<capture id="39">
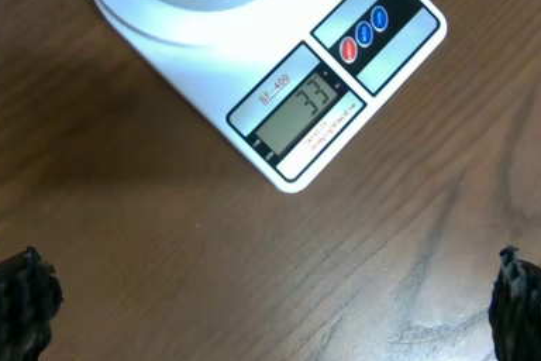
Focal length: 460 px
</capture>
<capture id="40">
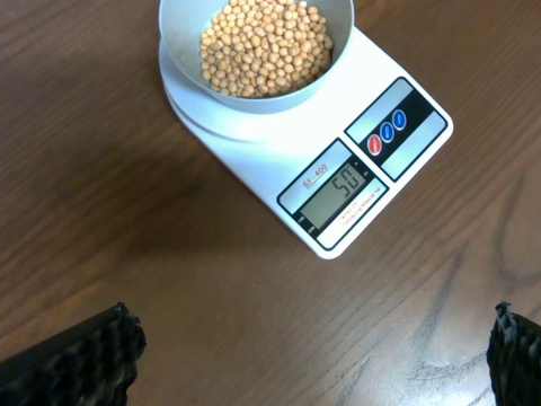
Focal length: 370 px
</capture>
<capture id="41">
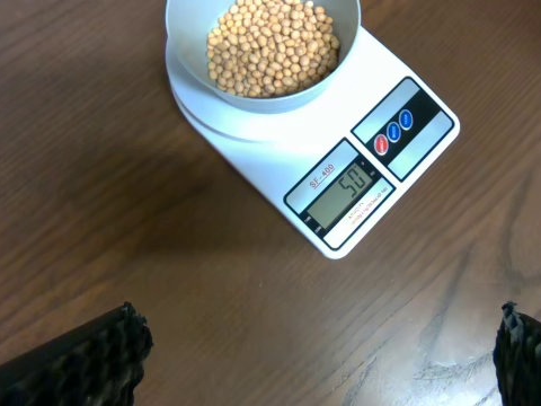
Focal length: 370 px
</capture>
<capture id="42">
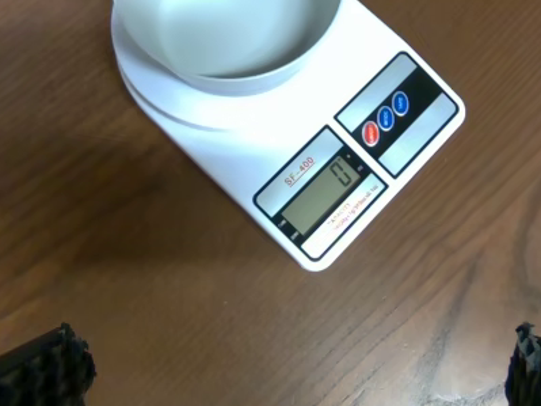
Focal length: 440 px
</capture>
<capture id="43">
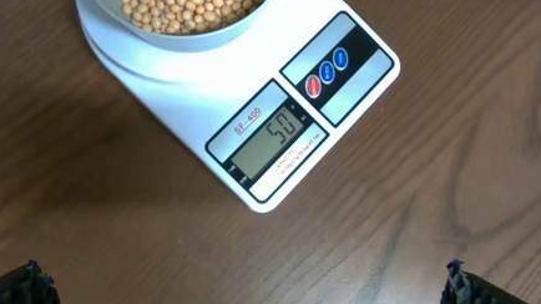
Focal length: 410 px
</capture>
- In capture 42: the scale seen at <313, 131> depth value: 10.8 inches
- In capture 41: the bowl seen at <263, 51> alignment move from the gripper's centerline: 1.7 inches left, then 2.2 inches up
